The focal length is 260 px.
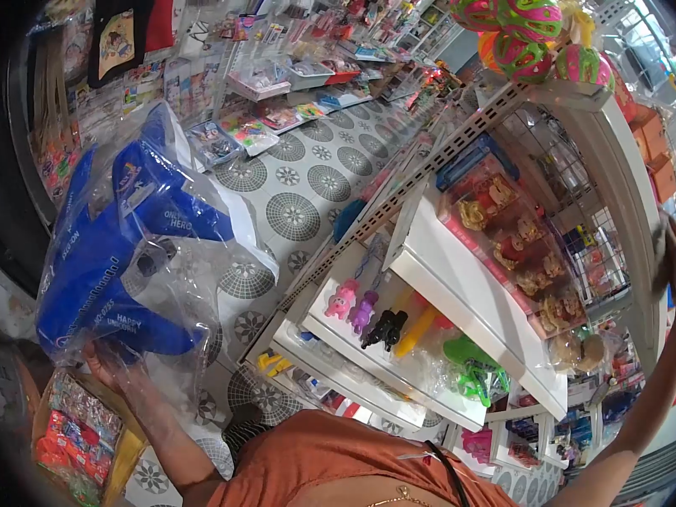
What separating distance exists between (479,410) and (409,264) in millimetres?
667

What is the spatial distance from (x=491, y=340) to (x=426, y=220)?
0.699ft

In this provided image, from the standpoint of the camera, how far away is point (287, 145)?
1.925m

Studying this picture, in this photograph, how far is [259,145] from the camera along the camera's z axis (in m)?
1.623

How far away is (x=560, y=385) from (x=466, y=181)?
57.4 centimetres

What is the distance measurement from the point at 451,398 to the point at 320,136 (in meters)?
2.230

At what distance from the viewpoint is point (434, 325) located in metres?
0.644

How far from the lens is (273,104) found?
188.9 cm

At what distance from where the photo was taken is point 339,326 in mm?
554

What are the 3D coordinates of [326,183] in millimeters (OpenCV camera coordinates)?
(-90, -548, 1967)

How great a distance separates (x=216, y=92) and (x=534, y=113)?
5.409 feet

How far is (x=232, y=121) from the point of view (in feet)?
5.166

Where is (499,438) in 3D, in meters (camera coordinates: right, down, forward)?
(0.943, 1.102, 1.013)

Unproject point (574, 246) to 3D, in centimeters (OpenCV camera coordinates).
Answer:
(60.9, -2.0, 45.7)

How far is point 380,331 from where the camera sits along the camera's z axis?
0.565 meters

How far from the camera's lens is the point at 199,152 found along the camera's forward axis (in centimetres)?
127.6

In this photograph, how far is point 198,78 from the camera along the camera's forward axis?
102.6 cm
